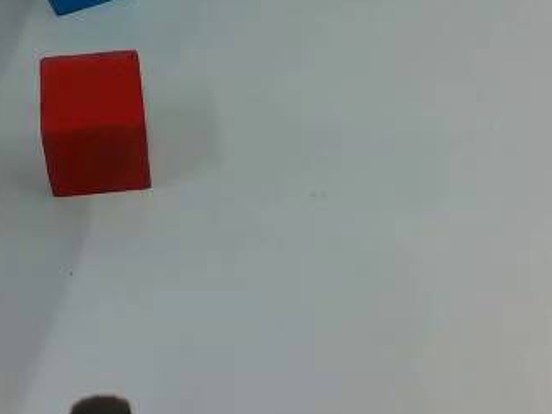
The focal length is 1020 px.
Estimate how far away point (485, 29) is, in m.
0.561
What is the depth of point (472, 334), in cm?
43.9
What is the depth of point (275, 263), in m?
0.466
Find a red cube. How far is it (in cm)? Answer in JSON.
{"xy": [91, 93], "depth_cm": 47.5}
